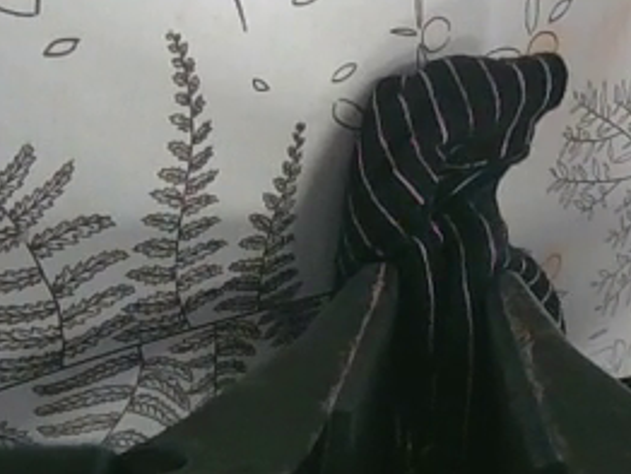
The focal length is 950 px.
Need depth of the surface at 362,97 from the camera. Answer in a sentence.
The surface at 362,97 has a depth from the camera of 153 mm.
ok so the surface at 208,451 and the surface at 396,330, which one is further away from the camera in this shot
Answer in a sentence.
Of the surface at 208,451 and the surface at 396,330, the one farther from the camera is the surface at 396,330.
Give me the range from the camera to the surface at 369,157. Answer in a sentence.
The surface at 369,157 is at a depth of 153 mm.
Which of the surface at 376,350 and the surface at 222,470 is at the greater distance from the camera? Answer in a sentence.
Of the surface at 376,350 and the surface at 222,470, the one with the larger depth is the surface at 376,350.
